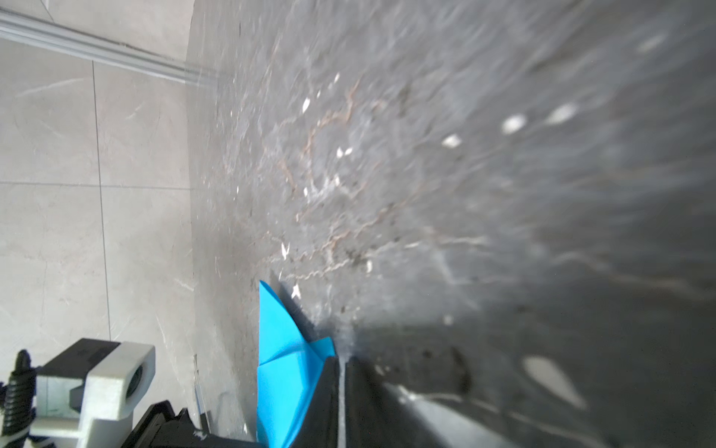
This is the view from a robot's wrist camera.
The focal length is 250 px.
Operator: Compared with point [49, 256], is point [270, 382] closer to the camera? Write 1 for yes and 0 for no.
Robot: 1
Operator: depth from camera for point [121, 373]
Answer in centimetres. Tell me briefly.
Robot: Approximately 14.7 cm.
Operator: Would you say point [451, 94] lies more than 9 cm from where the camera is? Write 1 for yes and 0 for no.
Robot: 0
